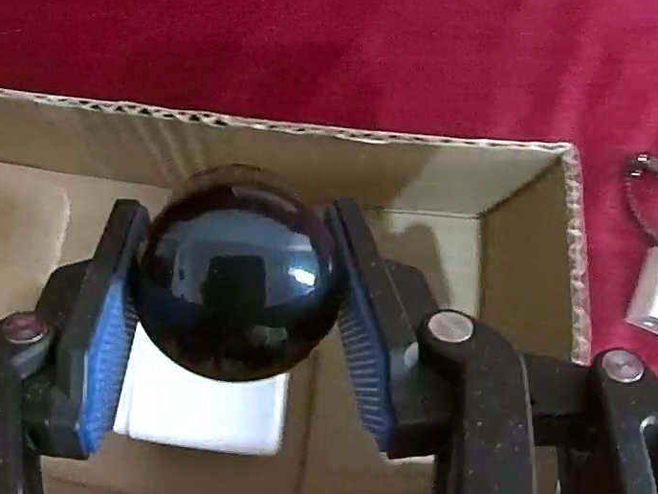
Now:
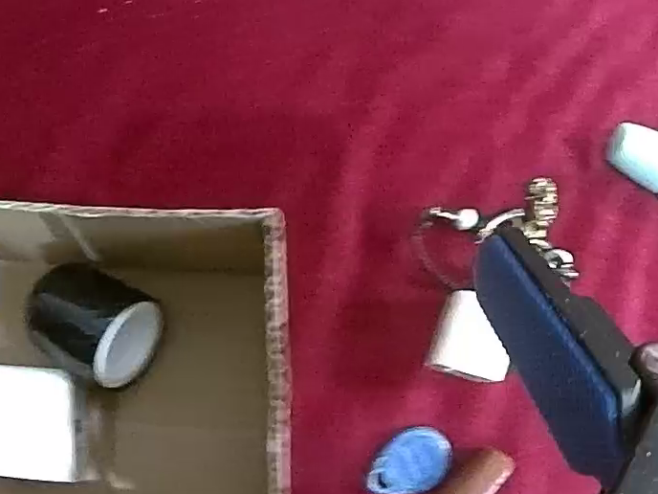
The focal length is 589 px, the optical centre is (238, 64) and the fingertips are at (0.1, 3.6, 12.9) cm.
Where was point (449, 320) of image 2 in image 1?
[655, 272]
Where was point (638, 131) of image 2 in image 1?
out of view
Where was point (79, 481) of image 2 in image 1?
[278, 450]
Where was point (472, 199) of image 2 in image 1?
out of view
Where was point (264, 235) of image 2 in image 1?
[563, 172]
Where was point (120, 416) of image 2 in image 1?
[318, 369]
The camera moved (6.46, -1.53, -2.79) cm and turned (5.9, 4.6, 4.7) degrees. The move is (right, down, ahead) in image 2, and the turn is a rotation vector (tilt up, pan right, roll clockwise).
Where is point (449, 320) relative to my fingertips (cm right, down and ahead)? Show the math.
Same point in image 1: (655, 272)
Lens distortion: too large to triangulate
Depth by eye ≈ 18.8 cm
Right of the camera ≈ 7.6 cm
Down from the camera ≈ 9.2 cm
Offset = (right, down, depth) - fingertips = (7.6, 9.2, 18.8) - (0.1, 3.6, 12.9) = (7.5, 5.6, 5.9) cm
If I closed now, would that point be between the fingertips? no
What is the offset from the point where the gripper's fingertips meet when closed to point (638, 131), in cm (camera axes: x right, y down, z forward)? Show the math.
Same point in image 1: out of view, so can't triangulate
Depth by eye ≈ 21.7 cm
Right of the camera ≈ 17.8 cm
Down from the camera ≈ 3.0 cm
Offset = (right, down, depth) - fingertips = (17.8, 3.0, 21.7) - (0.1, 3.6, 12.9) = (17.7, -0.6, 8.8) cm
If I closed now, would that point be between the fingertips? no
